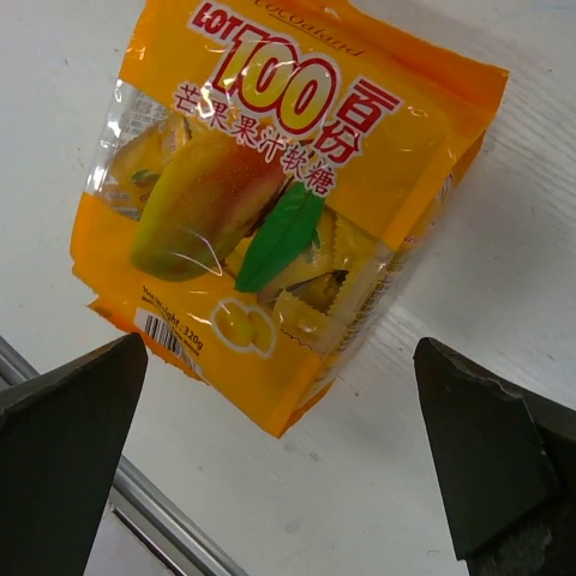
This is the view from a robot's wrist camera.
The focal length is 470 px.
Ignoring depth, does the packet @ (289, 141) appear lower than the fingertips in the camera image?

no

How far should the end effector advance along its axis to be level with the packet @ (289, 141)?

2.5 inches

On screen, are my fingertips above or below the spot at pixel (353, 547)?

above

